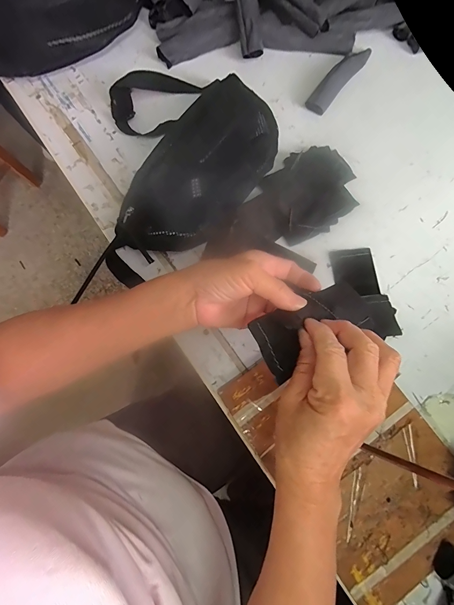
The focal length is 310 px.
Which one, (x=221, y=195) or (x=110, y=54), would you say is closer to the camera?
(x=221, y=195)

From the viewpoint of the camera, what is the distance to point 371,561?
319 mm

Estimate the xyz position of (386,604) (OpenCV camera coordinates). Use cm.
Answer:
(16.2, 30.6, 31.2)

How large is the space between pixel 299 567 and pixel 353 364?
139 mm

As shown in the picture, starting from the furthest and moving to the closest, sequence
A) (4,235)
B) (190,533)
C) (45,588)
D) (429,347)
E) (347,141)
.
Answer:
(4,235), (347,141), (429,347), (190,533), (45,588)

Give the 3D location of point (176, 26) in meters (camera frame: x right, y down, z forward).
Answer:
(-0.081, -0.440, 0.489)

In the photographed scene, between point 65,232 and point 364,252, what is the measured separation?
48.44 inches

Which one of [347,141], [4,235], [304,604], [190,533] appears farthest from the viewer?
[4,235]

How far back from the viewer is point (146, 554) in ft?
0.82

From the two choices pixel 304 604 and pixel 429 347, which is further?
pixel 429 347

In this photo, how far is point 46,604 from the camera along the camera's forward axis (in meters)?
0.17

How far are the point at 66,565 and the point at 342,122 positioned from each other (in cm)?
57.1

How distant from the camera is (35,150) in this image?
132.4 centimetres

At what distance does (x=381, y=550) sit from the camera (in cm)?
32.2

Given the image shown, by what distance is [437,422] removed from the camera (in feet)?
1.19

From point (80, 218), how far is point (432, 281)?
1.30 meters

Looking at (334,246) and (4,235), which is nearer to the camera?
(334,246)

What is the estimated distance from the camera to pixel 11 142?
1286 mm

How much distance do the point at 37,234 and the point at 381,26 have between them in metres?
1.34

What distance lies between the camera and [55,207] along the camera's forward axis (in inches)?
51.45

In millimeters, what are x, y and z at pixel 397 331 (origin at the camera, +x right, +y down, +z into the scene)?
(209, 35, 375)

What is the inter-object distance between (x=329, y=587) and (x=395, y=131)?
546 millimetres

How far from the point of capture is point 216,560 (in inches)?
12.79
